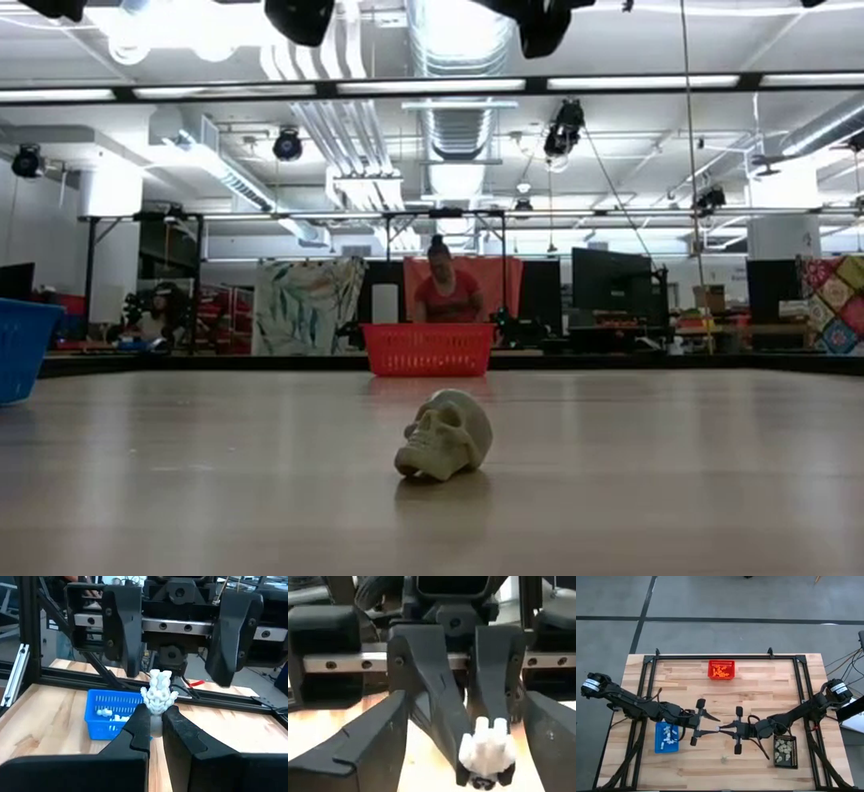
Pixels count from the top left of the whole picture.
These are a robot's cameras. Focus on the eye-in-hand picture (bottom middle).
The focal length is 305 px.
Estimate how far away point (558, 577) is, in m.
3.36
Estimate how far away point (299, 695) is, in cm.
17.3
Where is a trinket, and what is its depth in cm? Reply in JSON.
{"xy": [486, 752], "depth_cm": 10.8}
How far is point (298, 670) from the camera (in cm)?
16.5
